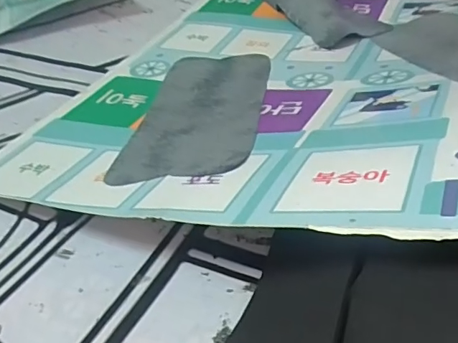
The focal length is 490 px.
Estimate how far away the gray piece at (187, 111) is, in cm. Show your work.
Edge pixels: (104, 181), (269, 60)
Actual size ≈ 16.8 cm
Size in pixels = √((269 − 104)² + (181 − 60)²) = 205 px
Depth = focal length × actual size / size in pixels = 490 × 16.8 / 205 = 40.2 cm
